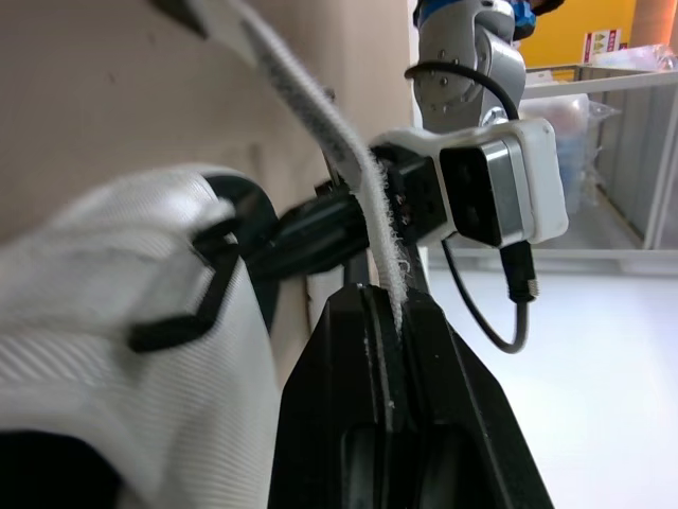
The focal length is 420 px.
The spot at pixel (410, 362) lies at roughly 2.6 in from the camera.
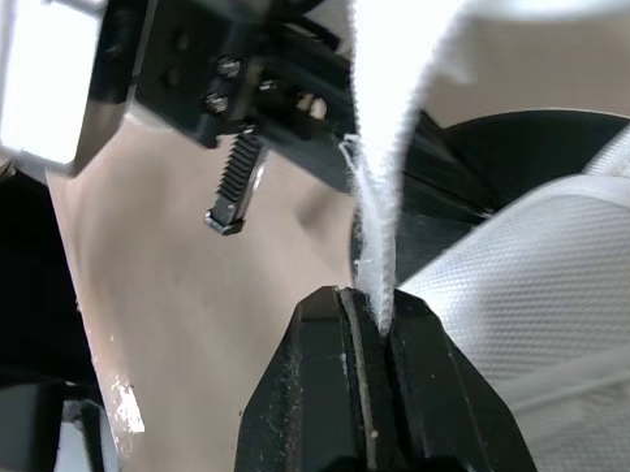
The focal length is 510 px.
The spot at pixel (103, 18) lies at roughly 3.7 in from the camera.
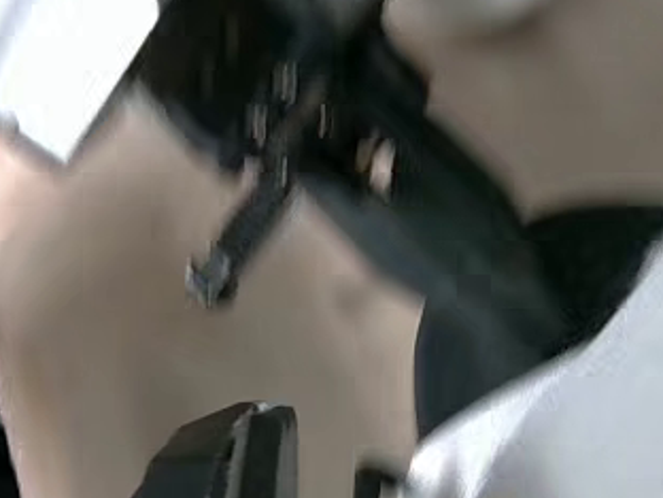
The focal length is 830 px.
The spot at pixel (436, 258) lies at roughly 6.4 in from the camera.
